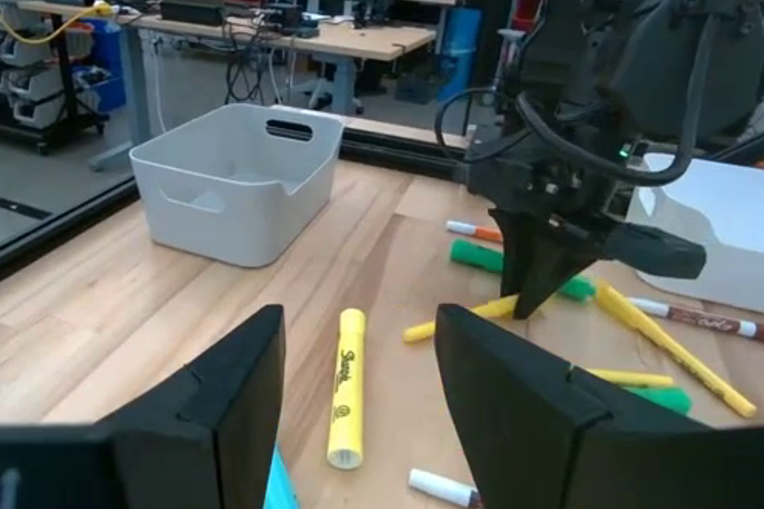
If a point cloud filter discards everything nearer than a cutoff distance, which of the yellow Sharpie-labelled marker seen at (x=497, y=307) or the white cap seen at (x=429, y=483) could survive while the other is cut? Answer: The yellow Sharpie-labelled marker.
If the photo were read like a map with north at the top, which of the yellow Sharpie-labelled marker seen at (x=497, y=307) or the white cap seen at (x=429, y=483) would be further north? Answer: The yellow Sharpie-labelled marker.
